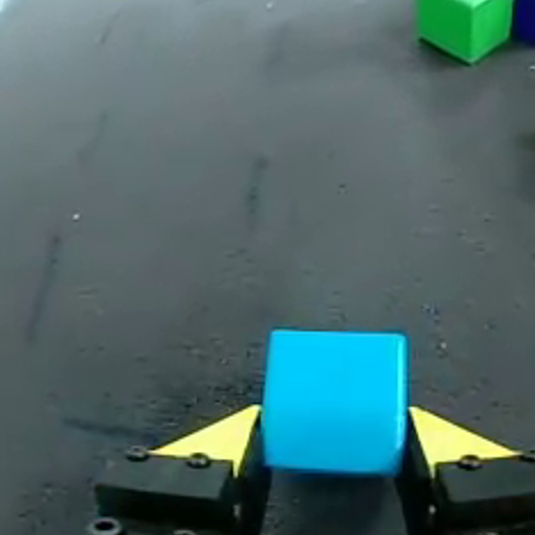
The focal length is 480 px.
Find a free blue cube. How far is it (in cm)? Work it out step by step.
Pixel: (334, 414)
Opposite edges: (264, 400), (406, 405)
Size in pixels = √((406 − 264)² + (405 − 400)²) = 142 px
True size ≈ 3.0 cm
Depth = focal length × true size ÷ size in pixels = 480 × 3.0 ÷ 142 = 10.1 cm
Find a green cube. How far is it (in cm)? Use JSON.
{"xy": [465, 3], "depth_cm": 16.7}
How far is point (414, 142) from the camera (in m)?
0.171
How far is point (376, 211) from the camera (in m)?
0.158
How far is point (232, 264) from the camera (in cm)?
15.5
